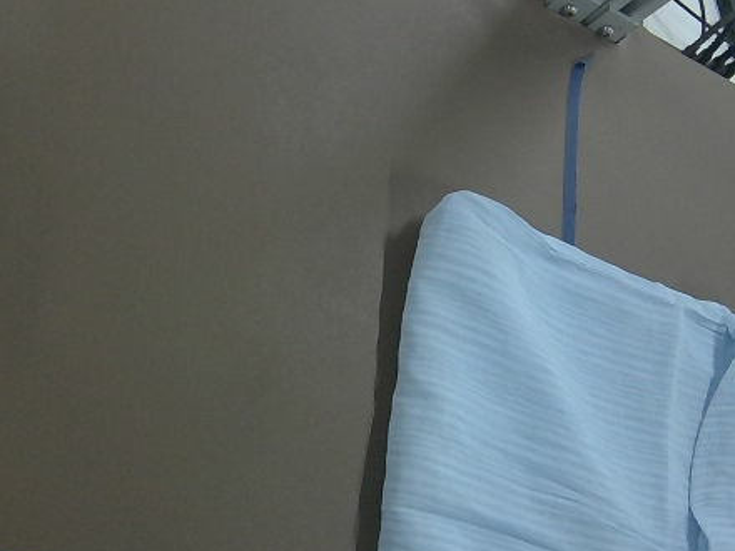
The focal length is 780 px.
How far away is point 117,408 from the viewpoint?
0.304 meters

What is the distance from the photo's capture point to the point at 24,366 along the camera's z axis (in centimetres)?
29.2

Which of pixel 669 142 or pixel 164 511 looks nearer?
pixel 164 511

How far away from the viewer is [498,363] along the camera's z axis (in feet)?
1.322

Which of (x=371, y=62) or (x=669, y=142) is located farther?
(x=669, y=142)

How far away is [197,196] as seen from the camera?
1.147ft

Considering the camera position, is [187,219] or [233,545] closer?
[233,545]

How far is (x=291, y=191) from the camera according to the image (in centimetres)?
37.6

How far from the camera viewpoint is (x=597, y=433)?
0.426 m

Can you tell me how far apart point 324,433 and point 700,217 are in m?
0.321

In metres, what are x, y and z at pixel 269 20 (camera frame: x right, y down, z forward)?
(-0.050, -0.130, 0.399)

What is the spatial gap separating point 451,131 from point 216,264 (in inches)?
6.58

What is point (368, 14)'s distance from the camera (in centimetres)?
43.4

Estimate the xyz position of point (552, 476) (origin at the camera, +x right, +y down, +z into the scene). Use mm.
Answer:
(95, 103, 401)

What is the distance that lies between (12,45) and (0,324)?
12.3cm

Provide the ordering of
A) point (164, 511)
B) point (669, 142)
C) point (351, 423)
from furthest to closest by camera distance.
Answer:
point (669, 142)
point (351, 423)
point (164, 511)

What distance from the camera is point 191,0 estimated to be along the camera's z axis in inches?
14.93

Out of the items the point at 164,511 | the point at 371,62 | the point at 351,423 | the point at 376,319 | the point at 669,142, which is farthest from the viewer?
the point at 669,142

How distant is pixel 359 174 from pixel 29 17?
0.169 metres

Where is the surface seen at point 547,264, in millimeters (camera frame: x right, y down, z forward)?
(101, -6, 442)

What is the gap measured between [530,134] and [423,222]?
11.5cm

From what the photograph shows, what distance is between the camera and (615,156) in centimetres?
50.3

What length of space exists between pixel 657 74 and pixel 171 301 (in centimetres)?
39.0
